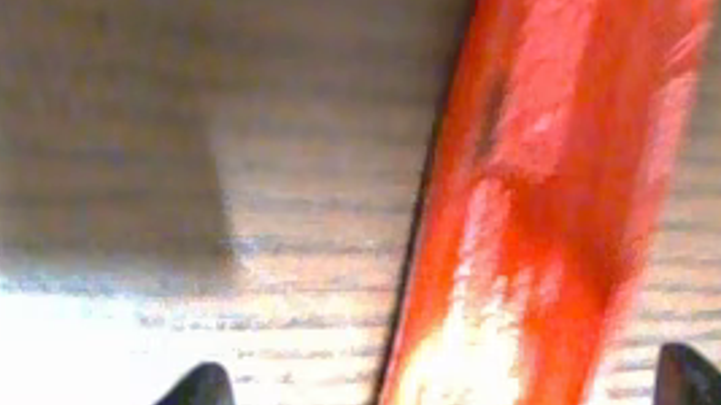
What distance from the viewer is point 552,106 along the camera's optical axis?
102mm

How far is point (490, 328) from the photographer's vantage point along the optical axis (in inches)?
4.36

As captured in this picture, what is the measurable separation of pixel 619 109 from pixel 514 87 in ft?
0.04

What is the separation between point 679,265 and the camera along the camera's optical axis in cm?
13.9

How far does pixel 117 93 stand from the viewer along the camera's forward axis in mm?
99

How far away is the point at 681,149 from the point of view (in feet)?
0.42

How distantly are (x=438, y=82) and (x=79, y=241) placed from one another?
4.7cm

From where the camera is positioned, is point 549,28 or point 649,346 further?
point 649,346

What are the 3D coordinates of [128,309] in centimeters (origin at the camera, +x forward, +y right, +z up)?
(11.0, -2.8, -1.3)

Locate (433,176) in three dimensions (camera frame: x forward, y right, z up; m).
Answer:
(0.113, 0.010, 0.003)

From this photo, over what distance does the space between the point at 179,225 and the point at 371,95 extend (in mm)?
28

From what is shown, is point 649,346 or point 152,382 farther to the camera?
point 649,346

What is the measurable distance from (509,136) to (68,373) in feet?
0.20

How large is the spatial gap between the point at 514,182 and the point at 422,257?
16 mm

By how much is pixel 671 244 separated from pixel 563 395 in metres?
0.04

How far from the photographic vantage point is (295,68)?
4.12 inches

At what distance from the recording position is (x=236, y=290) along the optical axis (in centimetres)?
11.4

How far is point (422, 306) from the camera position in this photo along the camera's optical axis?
0.11 m

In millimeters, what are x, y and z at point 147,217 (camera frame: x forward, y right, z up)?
(106, -25, -1)

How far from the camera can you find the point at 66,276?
0.11 meters
